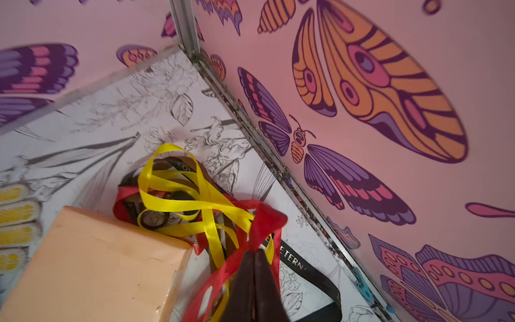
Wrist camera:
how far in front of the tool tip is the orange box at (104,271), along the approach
About 0.074 meters.

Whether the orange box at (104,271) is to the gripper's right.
no

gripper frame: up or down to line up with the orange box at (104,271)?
Down.

